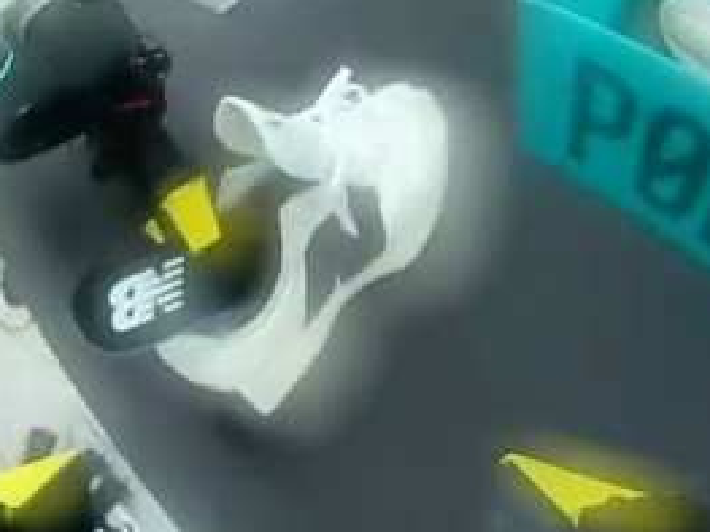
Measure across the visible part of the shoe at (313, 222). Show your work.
Actual size ≈ 25.1 cm
Edge pixels: (269, 411), (349, 74)
Size in the image = √((349 - 269)² + (411 - 74)²) = 346 px
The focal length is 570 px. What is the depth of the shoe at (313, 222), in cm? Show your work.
Depth = focal length × actual size / size in the image = 570 × 25.1 / 346 = 41.3 cm
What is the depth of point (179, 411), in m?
0.430
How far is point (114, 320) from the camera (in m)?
0.312
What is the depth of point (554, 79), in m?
0.347
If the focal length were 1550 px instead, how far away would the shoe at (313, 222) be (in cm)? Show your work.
Depth = focal length × actual size / size in the image = 1550 × 25.1 / 346 = 112.4 cm
